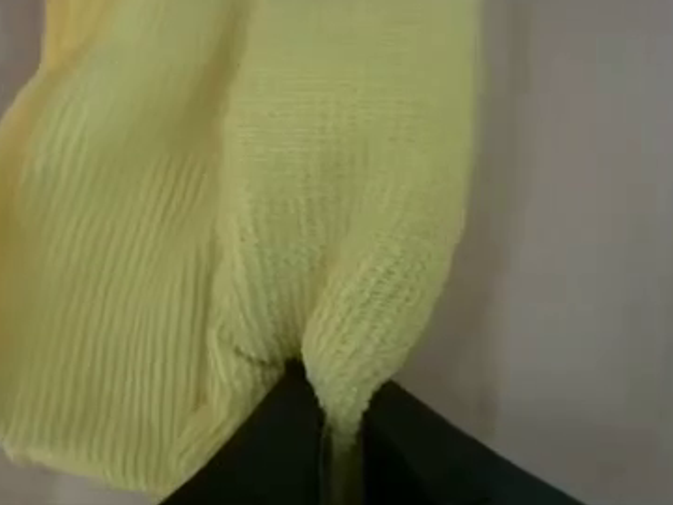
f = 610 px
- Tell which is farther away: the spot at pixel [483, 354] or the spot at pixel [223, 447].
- Probably the spot at pixel [483, 354].
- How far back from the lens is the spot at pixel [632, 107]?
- It's roughly 4.3 inches from the lens.
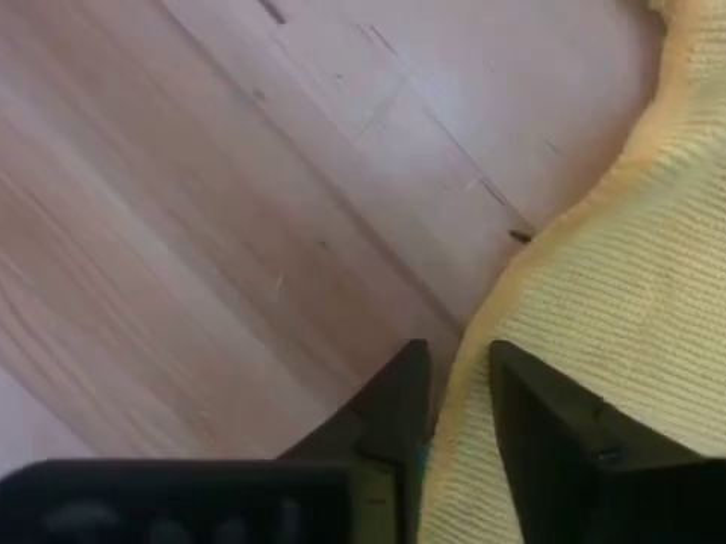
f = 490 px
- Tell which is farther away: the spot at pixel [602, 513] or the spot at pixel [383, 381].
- Probably the spot at pixel [383, 381].
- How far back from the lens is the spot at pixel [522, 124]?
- It's roughly 3.7 inches from the lens.
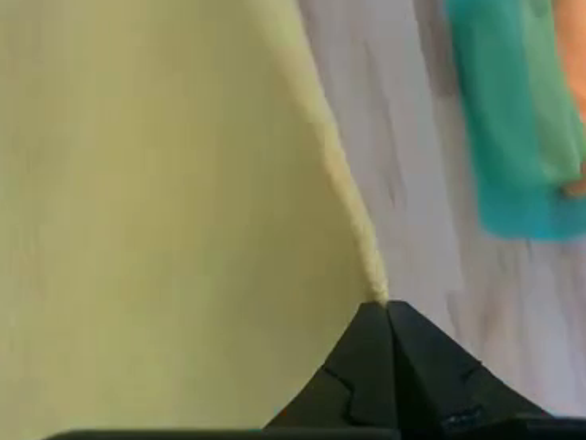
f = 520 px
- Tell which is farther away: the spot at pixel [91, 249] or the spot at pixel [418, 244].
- Probably the spot at pixel [418, 244].
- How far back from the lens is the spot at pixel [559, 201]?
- It's roughly 15.4 inches from the lens.
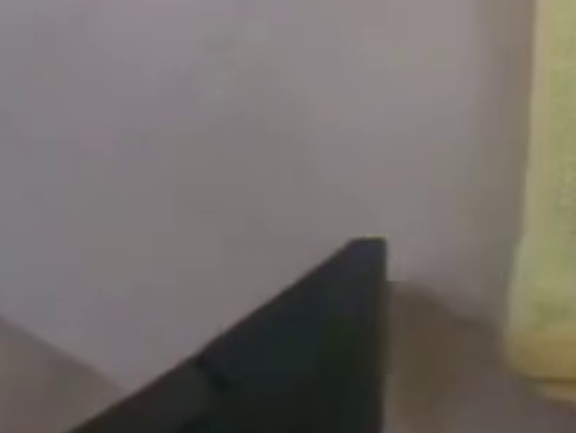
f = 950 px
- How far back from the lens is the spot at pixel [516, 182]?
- It's roughly 4.4 inches from the lens.
